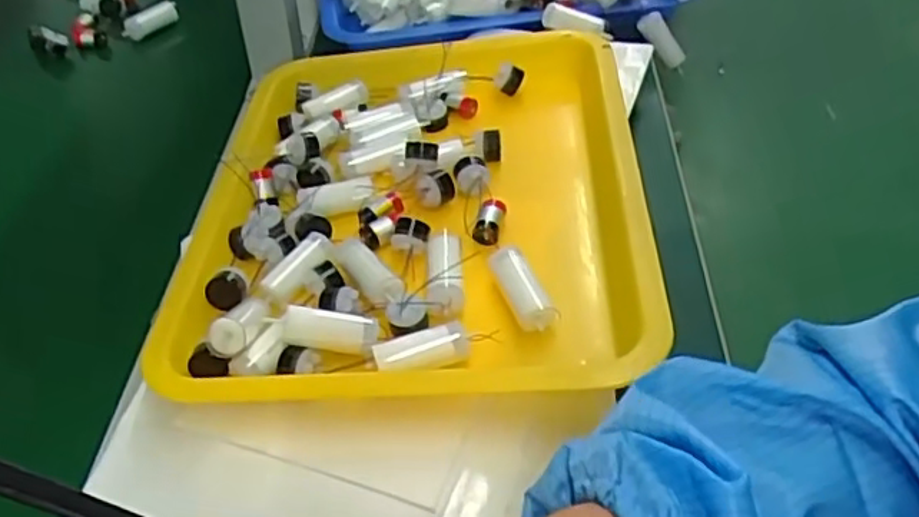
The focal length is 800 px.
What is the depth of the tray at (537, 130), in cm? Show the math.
Edges: (145, 338), (675, 335)
Physical size ~ 33.0 cm
Size in pixels = sqrt((675 - 145)**2 + (338 - 335)**2) = 530 px
Distance = focal length * physical size / size in pixels = 800 * 33.0 / 530 = 49.8 cm
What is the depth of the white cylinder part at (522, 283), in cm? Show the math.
Edges: (499, 247), (544, 329)
Physical size ~ 4.9 cm
Size in pixels = sqrt((544 - 499)**2 + (329 - 247)**2) = 94 px
Distance = focal length * physical size / size in pixels = 800 * 4.9 / 94 = 41.7 cm
